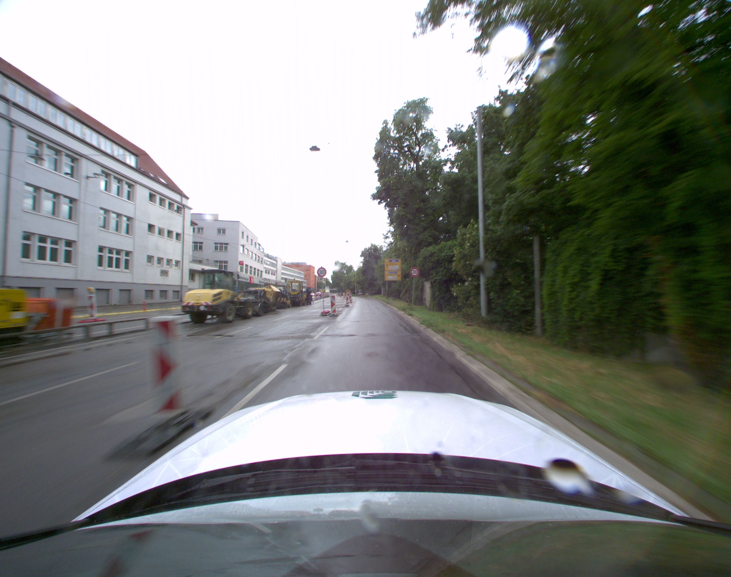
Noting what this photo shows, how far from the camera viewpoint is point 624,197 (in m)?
5.65

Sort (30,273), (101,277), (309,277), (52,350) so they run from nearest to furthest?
(52,350)
(309,277)
(30,273)
(101,277)

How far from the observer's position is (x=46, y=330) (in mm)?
8447

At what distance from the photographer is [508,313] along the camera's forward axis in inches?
526

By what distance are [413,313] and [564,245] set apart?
7.41m

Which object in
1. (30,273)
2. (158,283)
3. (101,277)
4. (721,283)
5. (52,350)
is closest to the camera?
(721,283)

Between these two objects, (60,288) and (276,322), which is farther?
(60,288)

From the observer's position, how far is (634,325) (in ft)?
25.6

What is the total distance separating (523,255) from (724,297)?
25.5ft

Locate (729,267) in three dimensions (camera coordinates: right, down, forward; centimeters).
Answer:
(639, -34, 487)

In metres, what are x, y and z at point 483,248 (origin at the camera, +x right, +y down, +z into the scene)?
(5.68, -1.89, 13.77)

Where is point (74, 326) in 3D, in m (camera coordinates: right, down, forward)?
(-10.09, 1.31, 9.30)

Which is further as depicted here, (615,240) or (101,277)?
(101,277)

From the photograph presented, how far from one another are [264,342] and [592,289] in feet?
32.7

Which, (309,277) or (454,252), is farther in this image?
(309,277)

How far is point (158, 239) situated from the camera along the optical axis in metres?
34.1

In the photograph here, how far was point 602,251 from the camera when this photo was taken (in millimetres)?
8292

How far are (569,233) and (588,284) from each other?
2.12 meters

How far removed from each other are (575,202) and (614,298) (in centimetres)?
342

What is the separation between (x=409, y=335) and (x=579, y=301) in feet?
18.1

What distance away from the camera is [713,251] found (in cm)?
527

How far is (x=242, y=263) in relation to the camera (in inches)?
2377

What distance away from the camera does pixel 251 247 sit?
233 ft
